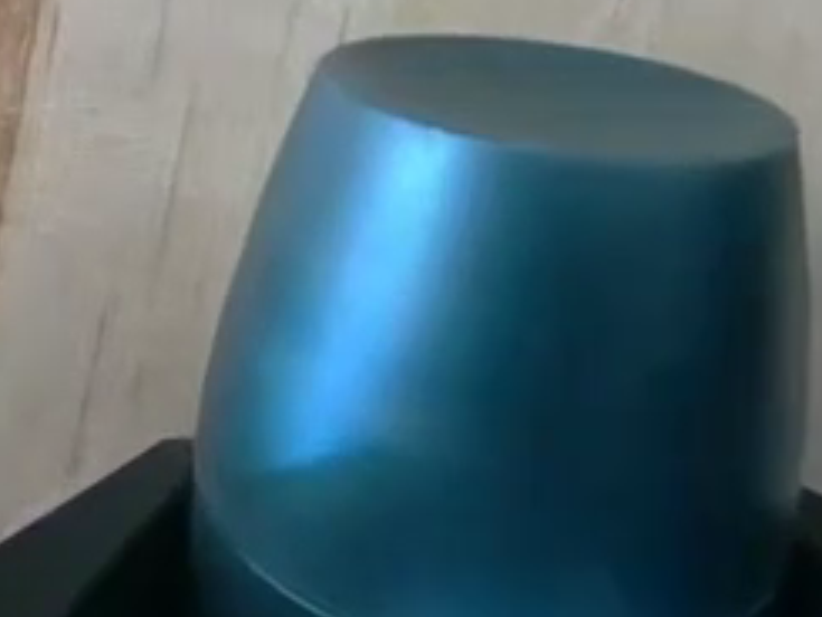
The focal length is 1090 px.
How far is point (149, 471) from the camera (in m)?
0.10
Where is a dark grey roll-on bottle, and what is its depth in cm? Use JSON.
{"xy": [498, 424], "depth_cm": 6.6}
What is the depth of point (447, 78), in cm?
7.4
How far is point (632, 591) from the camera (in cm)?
6.9
